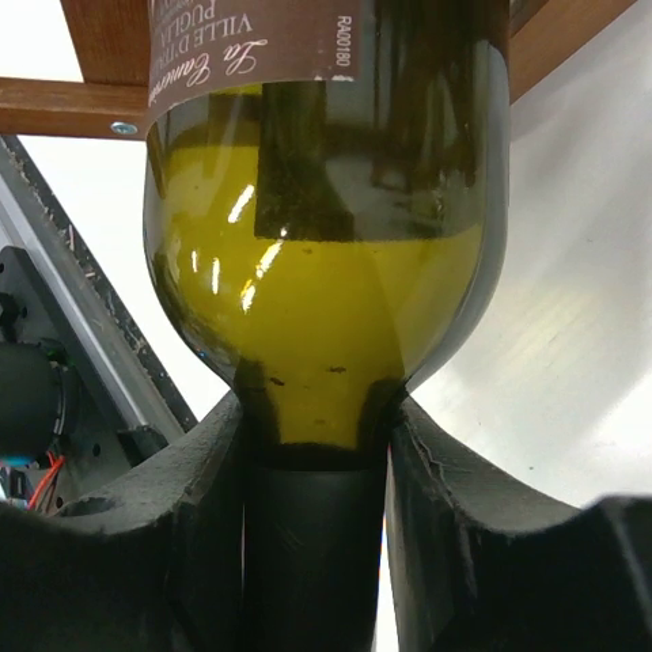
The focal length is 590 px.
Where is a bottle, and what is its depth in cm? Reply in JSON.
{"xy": [326, 190], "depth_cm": 9.5}
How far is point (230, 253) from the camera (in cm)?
10.0
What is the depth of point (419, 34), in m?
0.10
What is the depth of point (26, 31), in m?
0.37
